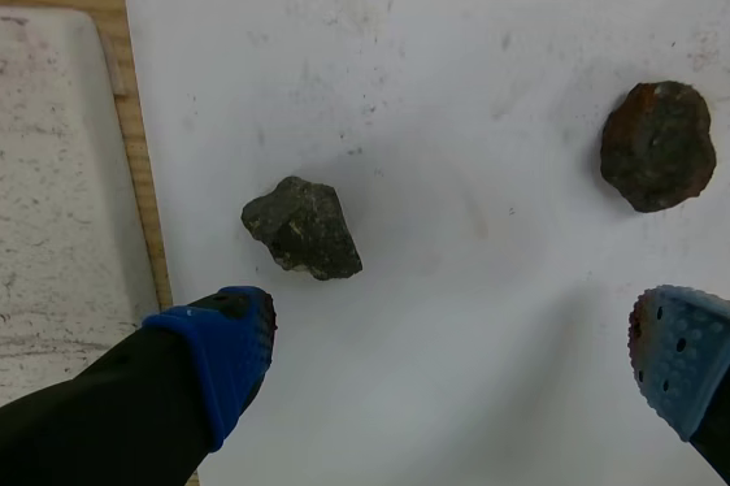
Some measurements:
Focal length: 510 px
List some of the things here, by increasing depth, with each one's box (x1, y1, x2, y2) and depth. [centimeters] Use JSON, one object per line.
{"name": "dark gray rock", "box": [600, 81, 716, 213], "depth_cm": 10.4}
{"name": "dark gray rock", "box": [242, 177, 362, 281], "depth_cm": 10.8}

